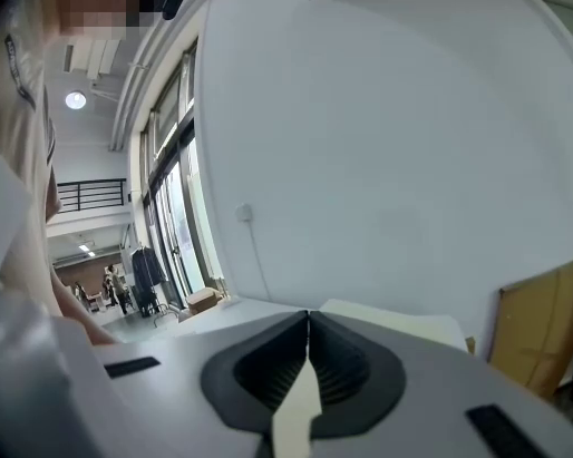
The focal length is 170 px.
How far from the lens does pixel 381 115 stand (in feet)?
1.529

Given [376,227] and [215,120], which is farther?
[215,120]

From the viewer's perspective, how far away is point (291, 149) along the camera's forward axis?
2.307 feet

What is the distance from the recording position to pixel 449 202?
386mm

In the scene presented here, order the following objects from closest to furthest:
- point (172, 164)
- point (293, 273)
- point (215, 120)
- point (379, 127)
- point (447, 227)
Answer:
point (447, 227) < point (379, 127) < point (293, 273) < point (215, 120) < point (172, 164)

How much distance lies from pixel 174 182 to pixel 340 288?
2640mm

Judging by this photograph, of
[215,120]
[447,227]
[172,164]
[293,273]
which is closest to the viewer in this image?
[447,227]

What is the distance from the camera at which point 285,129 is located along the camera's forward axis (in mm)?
703

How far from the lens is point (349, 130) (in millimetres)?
546

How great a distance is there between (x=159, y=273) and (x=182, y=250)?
1.178 metres

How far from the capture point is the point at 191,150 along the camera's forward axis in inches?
75.80

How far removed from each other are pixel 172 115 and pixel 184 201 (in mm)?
1797

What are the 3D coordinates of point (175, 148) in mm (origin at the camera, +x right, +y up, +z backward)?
(-1570, 1098, -2046)

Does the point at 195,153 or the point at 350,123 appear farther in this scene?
the point at 195,153

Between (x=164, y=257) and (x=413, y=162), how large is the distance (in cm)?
385.5

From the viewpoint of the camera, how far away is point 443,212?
403mm

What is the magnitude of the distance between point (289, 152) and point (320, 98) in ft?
0.873

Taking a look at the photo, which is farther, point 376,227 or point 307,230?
point 307,230

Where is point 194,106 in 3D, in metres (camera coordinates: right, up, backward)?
(-0.776, 0.983, -1.129)

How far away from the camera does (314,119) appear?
0.616m

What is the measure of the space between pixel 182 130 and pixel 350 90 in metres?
2.153

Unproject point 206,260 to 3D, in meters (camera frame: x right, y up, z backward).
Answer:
(-0.966, -0.373, -1.959)

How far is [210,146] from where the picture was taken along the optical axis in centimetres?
106.3
